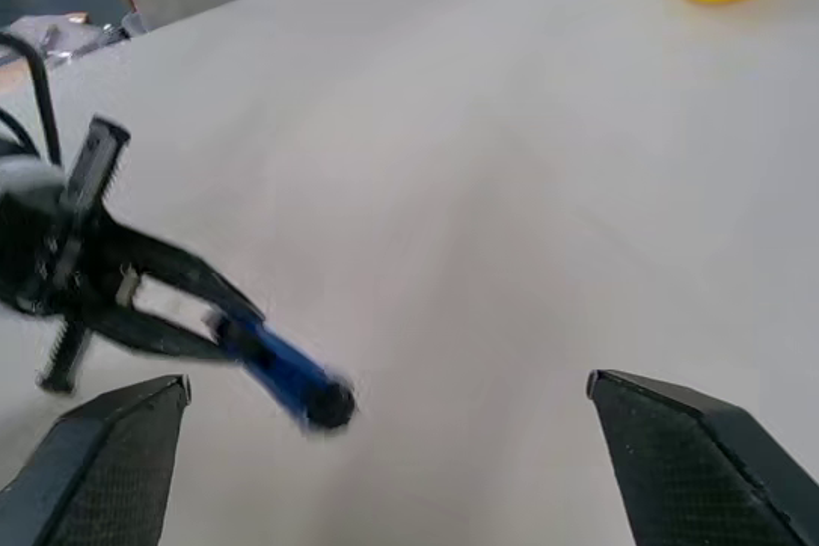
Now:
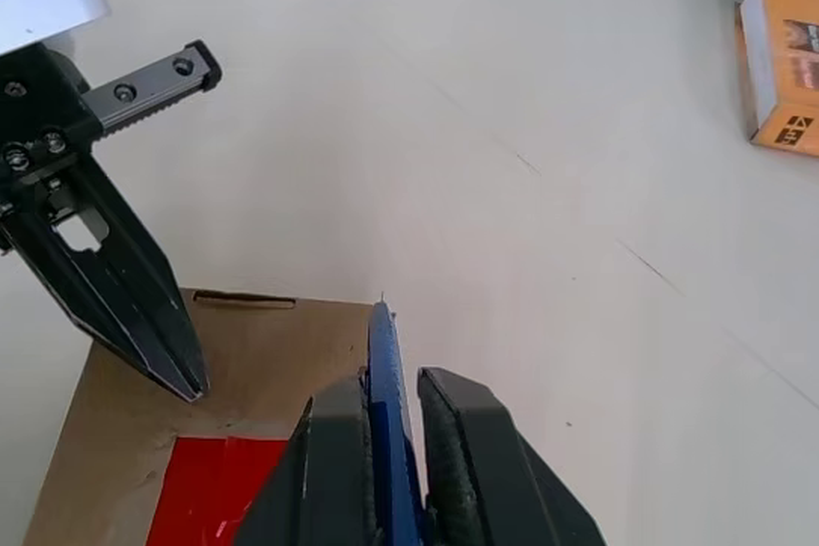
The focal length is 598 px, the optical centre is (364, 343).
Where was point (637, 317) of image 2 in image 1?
out of view
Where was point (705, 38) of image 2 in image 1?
out of view
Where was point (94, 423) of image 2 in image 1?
out of view
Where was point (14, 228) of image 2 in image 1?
moved
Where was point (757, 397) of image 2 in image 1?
out of view
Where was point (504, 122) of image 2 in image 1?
[805, 352]
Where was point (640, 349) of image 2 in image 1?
out of view
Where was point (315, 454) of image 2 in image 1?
on the gripper
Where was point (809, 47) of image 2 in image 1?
out of view
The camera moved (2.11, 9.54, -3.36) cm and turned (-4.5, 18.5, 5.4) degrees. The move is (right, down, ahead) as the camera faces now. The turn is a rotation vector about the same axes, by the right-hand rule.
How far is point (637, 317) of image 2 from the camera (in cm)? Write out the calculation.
Match in image 1: out of view, so can't triangulate
Depth ≈ 28.1 cm
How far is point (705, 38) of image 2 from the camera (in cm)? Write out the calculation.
Match in image 1: out of view, so can't triangulate
Depth ≈ 40.2 cm
